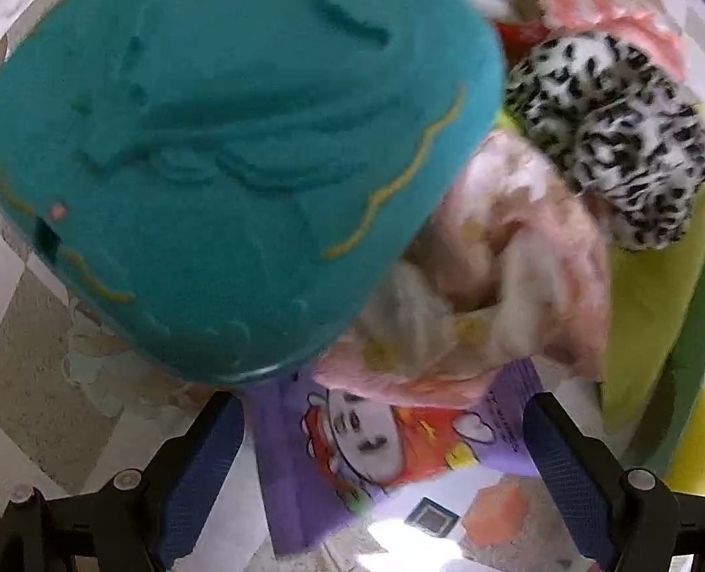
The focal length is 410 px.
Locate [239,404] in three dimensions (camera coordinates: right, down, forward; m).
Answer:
(-0.032, 0.033, 0.107)

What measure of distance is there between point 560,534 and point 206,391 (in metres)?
0.15

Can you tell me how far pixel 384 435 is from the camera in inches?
3.93

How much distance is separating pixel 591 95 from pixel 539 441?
9.0 centimetres

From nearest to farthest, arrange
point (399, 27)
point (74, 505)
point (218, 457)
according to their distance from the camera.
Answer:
point (399, 27) → point (74, 505) → point (218, 457)

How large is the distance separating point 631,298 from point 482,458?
0.282 ft

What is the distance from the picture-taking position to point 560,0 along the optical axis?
0.374ft

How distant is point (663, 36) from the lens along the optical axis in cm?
9.6

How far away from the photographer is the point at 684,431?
4.46 inches

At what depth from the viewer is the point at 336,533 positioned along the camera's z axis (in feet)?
0.39

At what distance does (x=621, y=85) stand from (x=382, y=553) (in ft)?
0.53

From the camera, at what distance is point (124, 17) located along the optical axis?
35 mm

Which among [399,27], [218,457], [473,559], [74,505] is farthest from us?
[473,559]

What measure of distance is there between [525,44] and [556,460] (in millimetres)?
144

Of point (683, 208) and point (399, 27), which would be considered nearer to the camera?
point (399, 27)

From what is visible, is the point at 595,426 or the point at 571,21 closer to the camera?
the point at 571,21

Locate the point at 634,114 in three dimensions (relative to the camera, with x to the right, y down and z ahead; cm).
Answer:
(6.5, -4.0, 7.1)

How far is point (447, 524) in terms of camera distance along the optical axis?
0.12m

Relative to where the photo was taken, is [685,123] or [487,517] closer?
[685,123]

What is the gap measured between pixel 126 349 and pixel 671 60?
0.22 m

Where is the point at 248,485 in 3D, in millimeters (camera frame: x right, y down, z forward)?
(-34, 63, 115)

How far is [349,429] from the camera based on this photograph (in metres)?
0.10

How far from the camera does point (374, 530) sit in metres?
0.12
